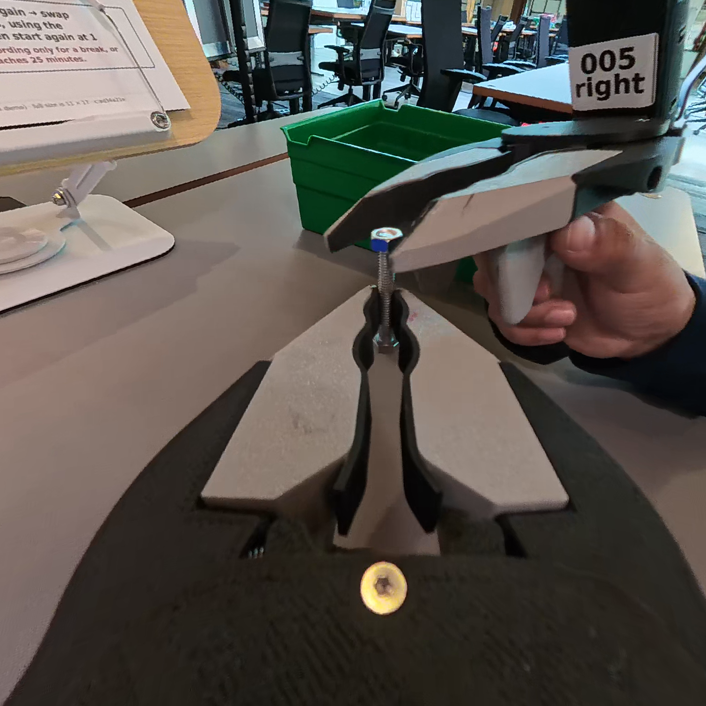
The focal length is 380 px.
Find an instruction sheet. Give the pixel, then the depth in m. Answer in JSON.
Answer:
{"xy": [23, 84], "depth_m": 0.234}

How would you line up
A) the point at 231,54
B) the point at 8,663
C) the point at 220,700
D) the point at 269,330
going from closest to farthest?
1. the point at 220,700
2. the point at 8,663
3. the point at 269,330
4. the point at 231,54

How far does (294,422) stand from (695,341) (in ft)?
0.83

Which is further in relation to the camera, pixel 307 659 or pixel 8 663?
pixel 8 663

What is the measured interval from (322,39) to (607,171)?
5.84 meters

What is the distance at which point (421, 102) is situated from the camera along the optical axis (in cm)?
196.5

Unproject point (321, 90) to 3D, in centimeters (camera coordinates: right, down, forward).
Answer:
(-33.7, -301.6, 413.0)

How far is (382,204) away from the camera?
0.13 m

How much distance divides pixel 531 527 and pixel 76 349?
0.30 metres

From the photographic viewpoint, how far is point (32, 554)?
18.7 cm

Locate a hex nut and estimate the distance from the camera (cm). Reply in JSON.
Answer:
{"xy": [386, 238], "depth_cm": 11.4}

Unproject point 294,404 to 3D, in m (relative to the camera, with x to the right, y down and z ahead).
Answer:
(-0.012, 0.011, 0.085)

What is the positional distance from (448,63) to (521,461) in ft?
8.46

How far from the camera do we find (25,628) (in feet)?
0.56

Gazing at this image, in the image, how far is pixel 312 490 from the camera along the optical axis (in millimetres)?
70

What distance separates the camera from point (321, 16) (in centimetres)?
293.2

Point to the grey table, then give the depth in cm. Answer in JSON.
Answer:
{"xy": [84, 362], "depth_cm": 26.7}

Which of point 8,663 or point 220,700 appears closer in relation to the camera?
point 220,700

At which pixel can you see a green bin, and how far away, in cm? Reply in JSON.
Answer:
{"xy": [352, 168], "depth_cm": 32.7}

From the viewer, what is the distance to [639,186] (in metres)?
0.12

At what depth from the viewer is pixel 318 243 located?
392 millimetres
